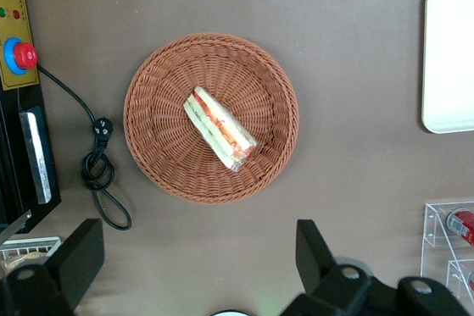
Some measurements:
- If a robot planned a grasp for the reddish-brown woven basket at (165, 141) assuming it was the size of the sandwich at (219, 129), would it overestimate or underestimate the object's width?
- underestimate
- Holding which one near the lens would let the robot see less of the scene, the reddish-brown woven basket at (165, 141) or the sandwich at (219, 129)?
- the reddish-brown woven basket
